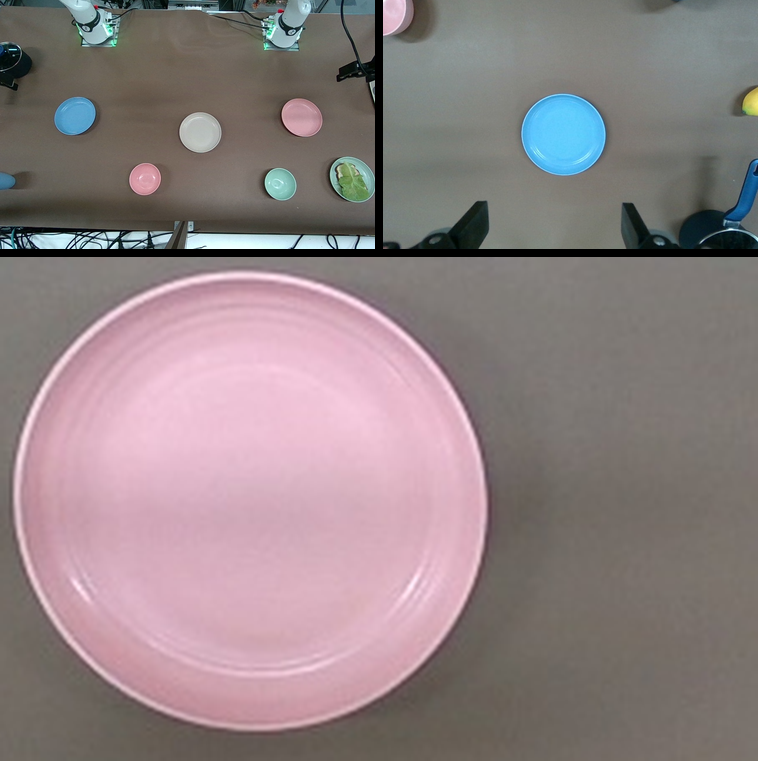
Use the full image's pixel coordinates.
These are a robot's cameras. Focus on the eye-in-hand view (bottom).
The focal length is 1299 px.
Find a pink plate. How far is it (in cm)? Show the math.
Pixel: (251, 506)
Edges: (36, 395), (461, 606)
Apparent span = sqrt((461 - 36)**2 + (606 - 395)**2) = 474 px
True span ~ 19.9 cm
Depth = focal length * true span / apparent span = 1299 * 19.9 / 474 = 54.5 cm
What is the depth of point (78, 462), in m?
0.555
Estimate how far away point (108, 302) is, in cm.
54.3
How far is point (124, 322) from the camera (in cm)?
52.7
